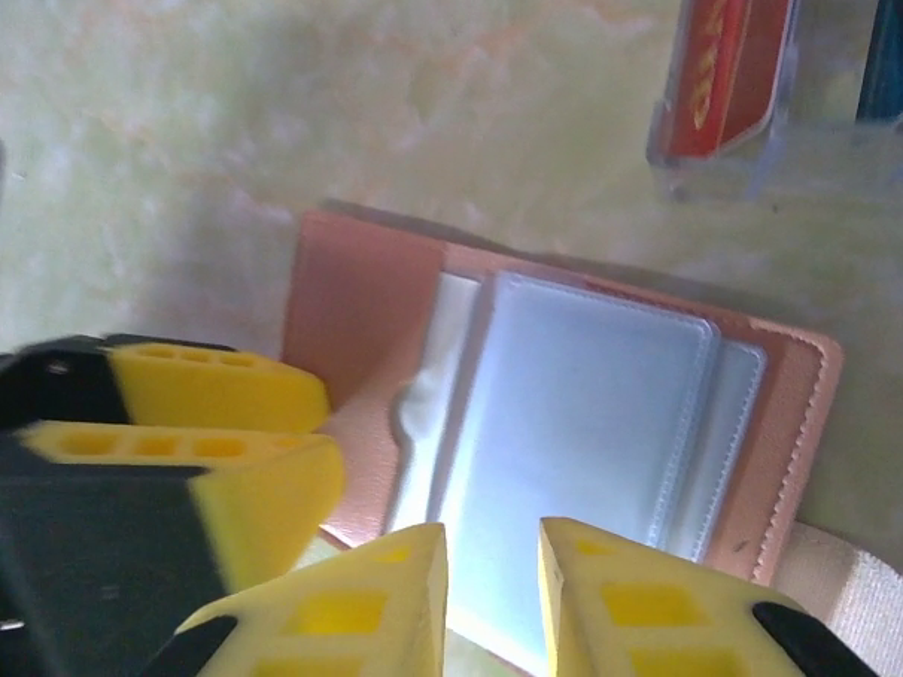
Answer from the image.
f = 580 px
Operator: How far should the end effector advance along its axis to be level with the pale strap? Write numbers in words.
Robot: seventeen millimetres
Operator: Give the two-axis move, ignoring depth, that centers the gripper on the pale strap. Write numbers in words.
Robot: right seventy-seven millimetres, down thirty-one millimetres
